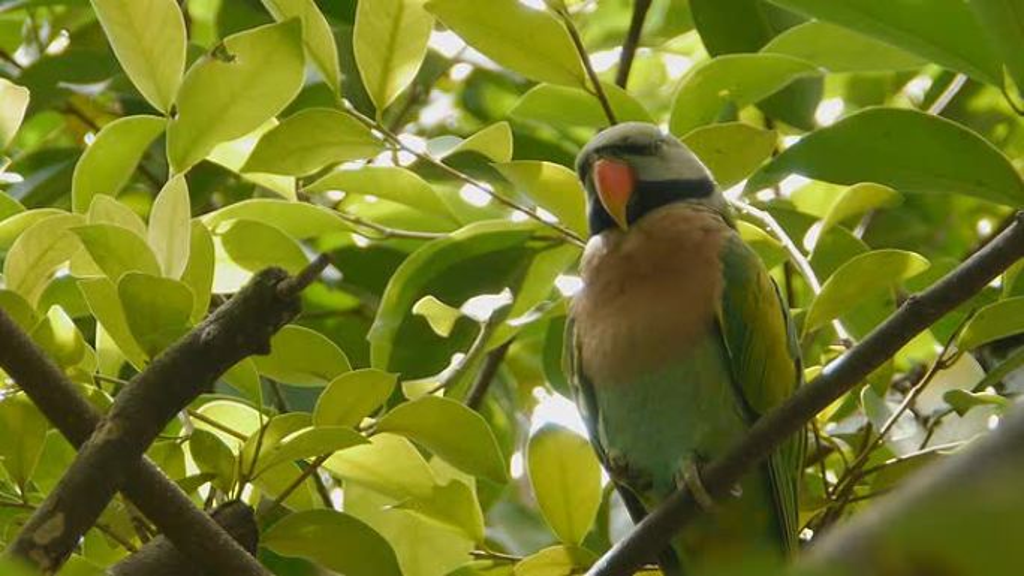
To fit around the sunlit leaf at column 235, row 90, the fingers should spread 3 cm.
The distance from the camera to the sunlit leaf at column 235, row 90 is 74 cm.
